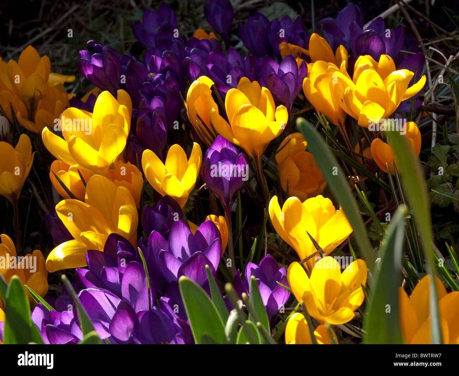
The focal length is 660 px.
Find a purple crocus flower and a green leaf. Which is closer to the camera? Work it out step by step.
Purple crocus flower: at (182, 256), depth ≈ 39.0 cm
Green leaf: at (419, 218), depth ≈ 27.8 cm
Compare the depths: 27.8 < 39.0
Closer to the camera: green leaf
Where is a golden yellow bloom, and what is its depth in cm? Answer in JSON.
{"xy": [94, 221], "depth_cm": 42.5}
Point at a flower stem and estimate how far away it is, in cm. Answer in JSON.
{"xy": [230, 239], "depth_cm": 44.1}
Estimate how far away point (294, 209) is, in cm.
39.5
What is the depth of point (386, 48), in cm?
55.6
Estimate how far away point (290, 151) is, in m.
0.495
